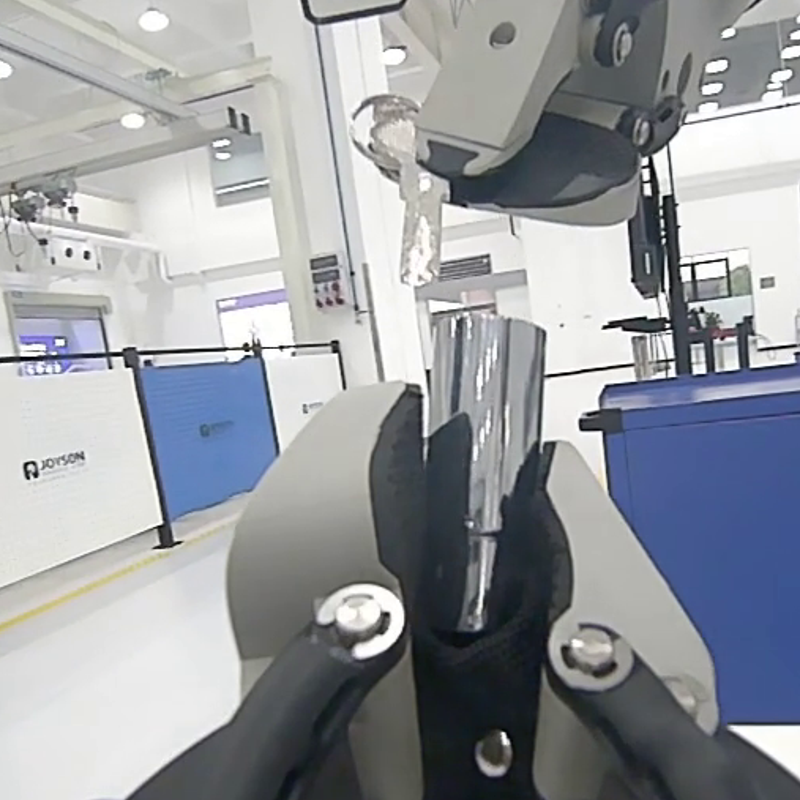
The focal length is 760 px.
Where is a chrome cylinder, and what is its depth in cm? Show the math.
Location: (486, 381)
Edges: (471, 632), (490, 312)
Apparent size = √((490 - 471)² + (632 - 312)²) = 321 px
Actual size ≈ 5.1 cm
Distance from the camera = focal length × actual size / apparent size = 760 × 5.1 / 321 = 12.1 cm
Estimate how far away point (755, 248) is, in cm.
620.1
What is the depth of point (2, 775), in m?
1.899
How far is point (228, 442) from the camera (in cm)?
513.7
